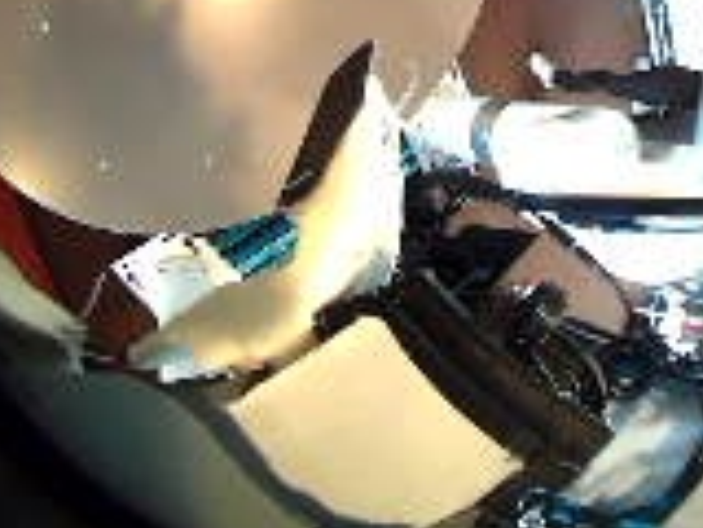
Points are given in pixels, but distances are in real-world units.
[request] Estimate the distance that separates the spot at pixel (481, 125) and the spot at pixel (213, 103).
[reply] 30.7 centimetres
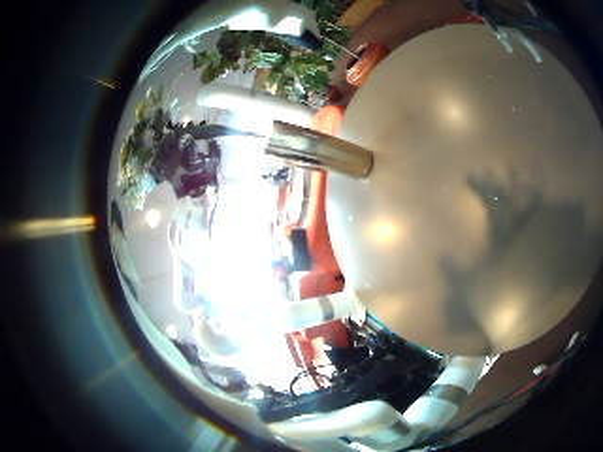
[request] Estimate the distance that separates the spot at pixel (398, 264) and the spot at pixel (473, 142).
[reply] 28.7 centimetres
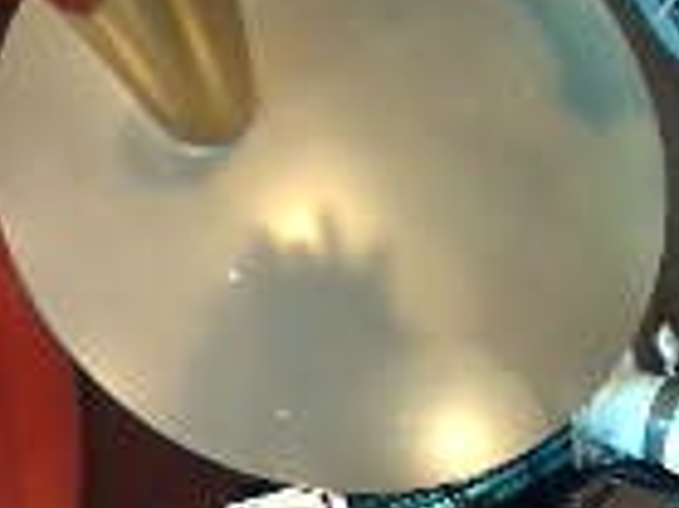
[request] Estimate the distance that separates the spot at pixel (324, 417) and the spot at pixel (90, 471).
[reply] 110.2 centimetres
